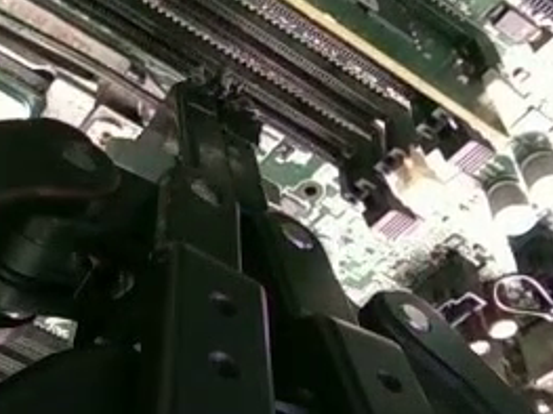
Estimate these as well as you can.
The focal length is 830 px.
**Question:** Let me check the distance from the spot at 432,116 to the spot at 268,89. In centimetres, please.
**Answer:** Somewhere around 3.1 cm.

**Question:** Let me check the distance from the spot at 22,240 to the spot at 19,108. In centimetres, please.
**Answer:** Somewhere around 6.4 cm.

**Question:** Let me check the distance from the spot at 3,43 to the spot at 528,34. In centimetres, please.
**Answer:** Somewhere around 9.7 cm.

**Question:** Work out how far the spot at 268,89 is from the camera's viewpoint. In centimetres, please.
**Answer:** I'd estimate 16.2 cm.

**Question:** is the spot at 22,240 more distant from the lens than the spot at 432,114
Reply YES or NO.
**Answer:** NO

